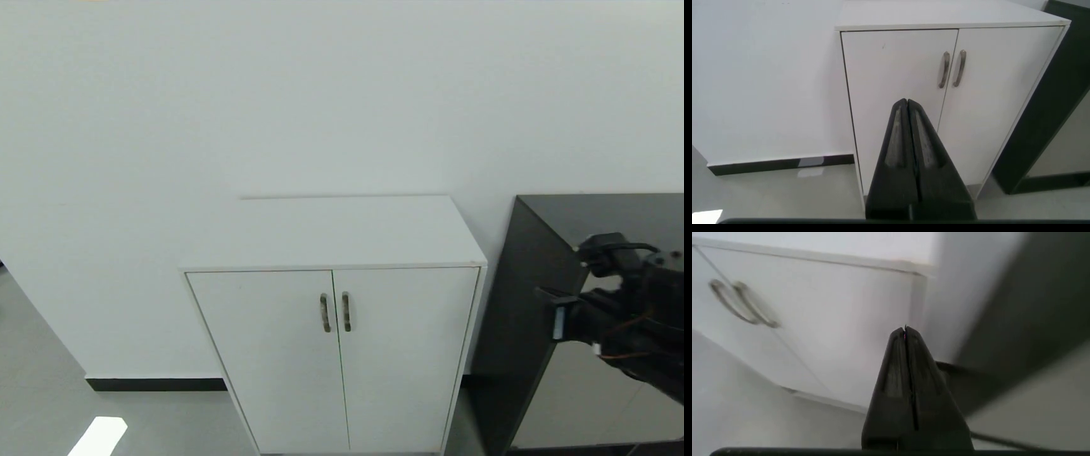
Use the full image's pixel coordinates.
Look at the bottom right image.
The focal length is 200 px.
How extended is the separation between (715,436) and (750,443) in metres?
0.144

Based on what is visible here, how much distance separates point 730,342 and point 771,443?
1.405 feet

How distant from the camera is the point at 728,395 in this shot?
87.5cm

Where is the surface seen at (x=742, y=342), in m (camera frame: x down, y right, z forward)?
(-0.003, -0.424, 0.579)

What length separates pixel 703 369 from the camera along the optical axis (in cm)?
94.7

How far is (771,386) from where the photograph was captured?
2.931 feet

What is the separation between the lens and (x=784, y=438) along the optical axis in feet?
2.620

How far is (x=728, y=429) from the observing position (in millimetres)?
798

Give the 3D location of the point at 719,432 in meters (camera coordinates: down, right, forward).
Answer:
(0.349, -0.666, 0.791)

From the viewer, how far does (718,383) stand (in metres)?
0.906

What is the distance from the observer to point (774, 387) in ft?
2.945

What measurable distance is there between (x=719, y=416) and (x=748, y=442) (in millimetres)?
184

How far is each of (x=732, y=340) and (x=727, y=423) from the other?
45.3 cm

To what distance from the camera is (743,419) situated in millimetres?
818
